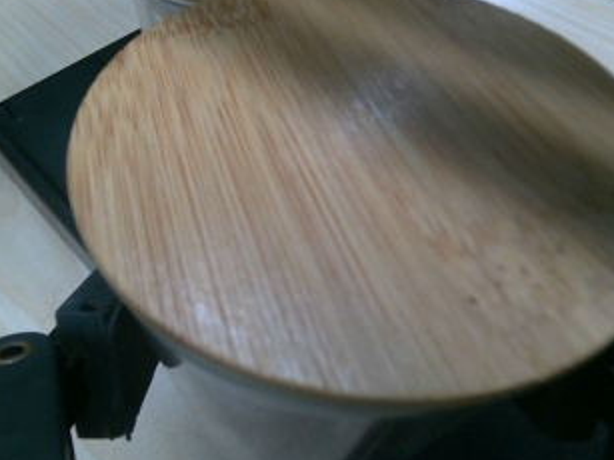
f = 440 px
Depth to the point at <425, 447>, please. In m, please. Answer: 0.125 m.
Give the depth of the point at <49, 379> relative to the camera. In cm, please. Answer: 6.0 cm.
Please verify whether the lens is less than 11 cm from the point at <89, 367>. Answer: Yes.
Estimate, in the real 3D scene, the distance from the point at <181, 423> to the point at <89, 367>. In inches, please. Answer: 3.0 in.
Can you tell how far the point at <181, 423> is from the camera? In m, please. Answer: 0.135 m.
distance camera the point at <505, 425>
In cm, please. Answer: 13.3 cm.
